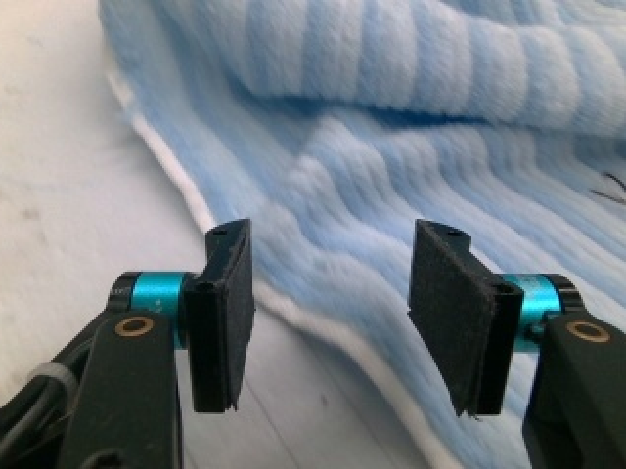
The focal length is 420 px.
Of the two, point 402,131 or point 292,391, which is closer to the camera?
point 292,391

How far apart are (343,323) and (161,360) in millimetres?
60

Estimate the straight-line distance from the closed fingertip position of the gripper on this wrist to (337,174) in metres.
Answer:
0.03

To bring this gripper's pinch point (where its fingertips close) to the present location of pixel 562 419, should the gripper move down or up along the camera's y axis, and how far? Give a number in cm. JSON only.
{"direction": "down", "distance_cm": 2.2}

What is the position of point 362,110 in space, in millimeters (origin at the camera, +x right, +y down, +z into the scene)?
(18, -45, 156)

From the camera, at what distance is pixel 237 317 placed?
0.260ft

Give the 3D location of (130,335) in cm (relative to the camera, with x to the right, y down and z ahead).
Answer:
(-2.8, 1.6, 6.4)

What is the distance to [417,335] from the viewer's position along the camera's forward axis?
4.14 inches

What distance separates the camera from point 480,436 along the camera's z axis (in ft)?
0.32

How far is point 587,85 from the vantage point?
16.2 cm

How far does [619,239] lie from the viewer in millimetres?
159

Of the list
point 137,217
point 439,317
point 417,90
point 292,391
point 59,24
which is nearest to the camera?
point 439,317

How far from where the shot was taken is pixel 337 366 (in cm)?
11.5

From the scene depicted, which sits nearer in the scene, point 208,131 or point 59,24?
point 208,131

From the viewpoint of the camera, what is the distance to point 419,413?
11.1 centimetres

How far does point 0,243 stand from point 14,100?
6.8 centimetres

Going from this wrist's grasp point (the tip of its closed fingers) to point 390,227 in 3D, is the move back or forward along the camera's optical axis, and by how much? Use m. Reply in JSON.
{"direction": "forward", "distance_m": 0.020}

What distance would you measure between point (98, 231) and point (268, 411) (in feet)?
0.25

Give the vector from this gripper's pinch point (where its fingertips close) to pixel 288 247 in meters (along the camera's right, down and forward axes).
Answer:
(-0.011, -0.003, 0.007)

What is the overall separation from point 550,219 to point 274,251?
0.334 ft

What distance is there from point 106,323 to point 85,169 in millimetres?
96

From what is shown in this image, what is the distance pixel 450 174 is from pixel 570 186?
0.172 feet

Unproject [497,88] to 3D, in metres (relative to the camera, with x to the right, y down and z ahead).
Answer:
(0.067, -0.053, 0.157)

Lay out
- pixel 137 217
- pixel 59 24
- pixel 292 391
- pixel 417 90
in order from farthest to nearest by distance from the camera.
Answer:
1. pixel 59 24
2. pixel 417 90
3. pixel 137 217
4. pixel 292 391

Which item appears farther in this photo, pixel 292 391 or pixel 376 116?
pixel 376 116

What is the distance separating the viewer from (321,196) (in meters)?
0.12

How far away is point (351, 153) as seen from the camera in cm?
13.4
